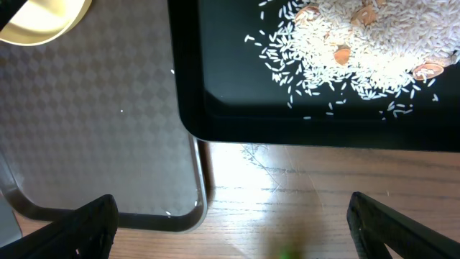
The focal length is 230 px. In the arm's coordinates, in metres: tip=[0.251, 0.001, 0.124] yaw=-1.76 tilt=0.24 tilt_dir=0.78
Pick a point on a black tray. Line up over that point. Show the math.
Black tray: pixel (233, 110)
Where the gripper would land: (255, 129)
Offset right in the picture ≈ -0.023 m
Offset up in the picture ≈ 0.013 m
Picture right, in the arm's axes = (cos(yaw), sin(yaw)) = (cos(-1.76), sin(-1.76)) = (-0.188, -0.982)
Picture up, in the arm's axes = (-sin(yaw), cos(yaw)) = (0.982, -0.188)
Move = offset right * picture right + offset up * picture up = -0.023 * (-0.188, -0.982) + 0.013 * (0.982, -0.188) = (0.017, 0.020) m
Target = tip + move = (0.251, 0.001) + (0.017, 0.020) = (0.268, 0.021) m
Length of the move = sqrt(0.017^2 + 0.020^2) = 0.026 m
Lined up before the move (within 0.02 m)? 0.026 >= 0.02, so no
